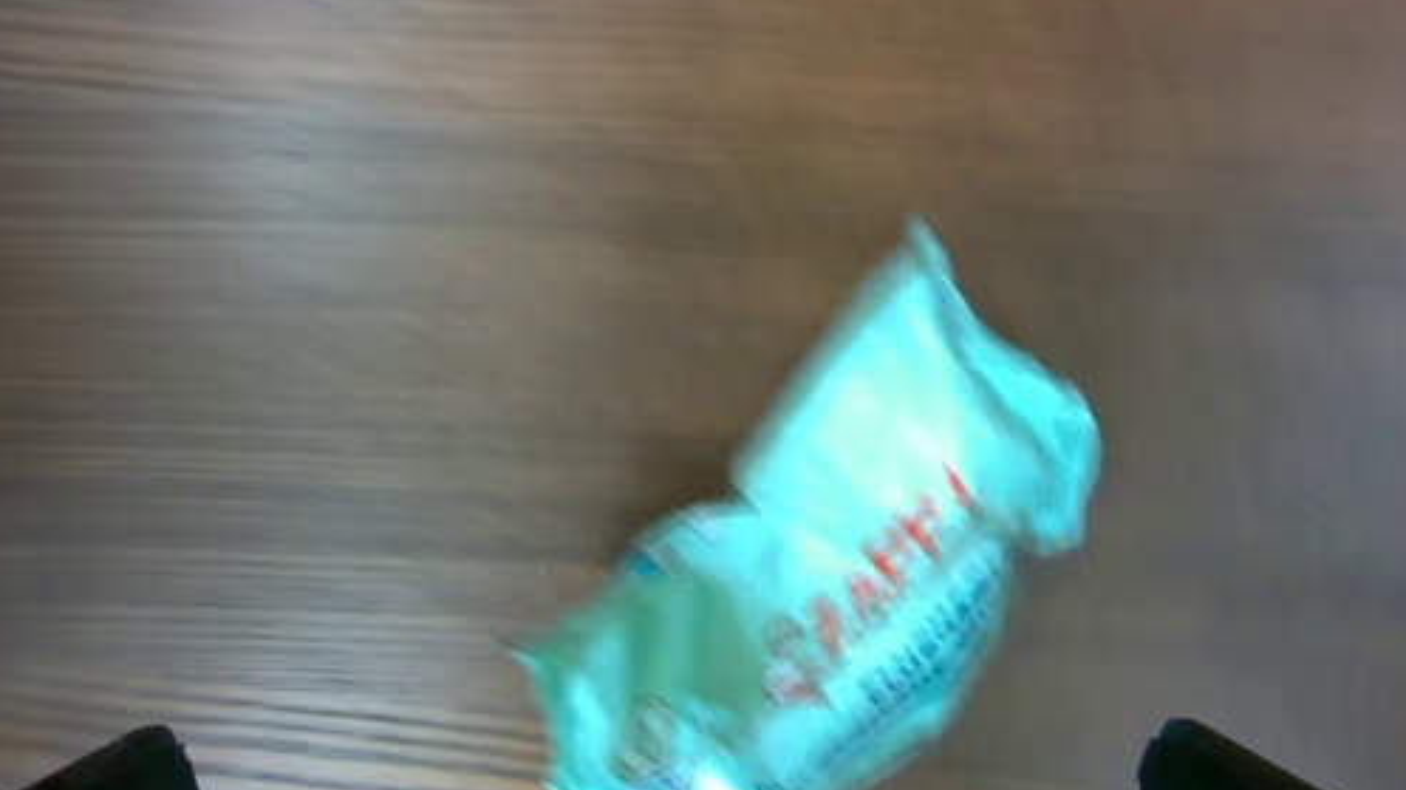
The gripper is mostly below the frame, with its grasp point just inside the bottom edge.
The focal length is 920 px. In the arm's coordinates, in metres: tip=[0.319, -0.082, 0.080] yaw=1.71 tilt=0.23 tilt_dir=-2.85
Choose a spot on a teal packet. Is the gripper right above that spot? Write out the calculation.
Teal packet: pixel (762, 666)
Going straight down, the gripper lands at: (679, 577)
Gap right in the image ~ 0.013 m
Gap up in the image ~ -0.012 m
Image right, in the arm's axes = (cos(yaw), sin(yaw)) = (cos(1.71), sin(1.71)) = (-0.139, 0.990)
Image up, in the arm's axes = (-sin(yaw), cos(yaw)) = (-0.990, -0.139)
Move = gap right * image right + gap up * image up = 0.013 * (-0.139, 0.990) + (-0.012) * (-0.990, -0.139) = (0.010, 0.015) m
Target = tip + move = (0.319, -0.082) + (0.010, 0.015) = (0.329, -0.067) m
Distance to move = sqrt(0.010**2 + 0.015**2) = 0.018 m
Lined up (within 0.02 m)? 0.018 < 0.02, so yes
